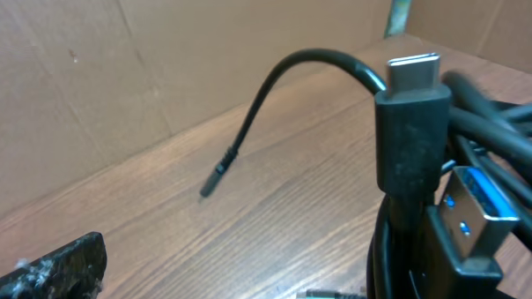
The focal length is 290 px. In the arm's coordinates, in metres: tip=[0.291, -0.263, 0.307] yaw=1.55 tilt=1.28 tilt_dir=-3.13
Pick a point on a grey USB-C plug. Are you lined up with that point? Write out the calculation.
Grey USB-C plug: at (413, 122)
Spot straight below the gripper: below the image
Offset right in the image ≈ 0.044 m
Offset up in the image ≈ 0.007 m
Image right, in the arm's axes = (cos(yaw), sin(yaw)) = (cos(1.55), sin(1.55)) = (0.021, 1.000)
Image up, in the arm's axes = (-sin(yaw), cos(yaw)) = (-1.000, 0.021)
Move = offset right × image right + offset up × image up = 0.044 × (0.021, 1.000) + 0.007 × (-1.000, 0.021) = (-0.006, 0.044) m
New position = tip + move = (0.291, -0.263) + (-0.006, 0.044) = (0.285, -0.219) m
Length of the move = √((-0.006)² + 0.044²) = 0.044 m
Lined up (within 0.02 m)? 0.044 ≥ 0.02, so no
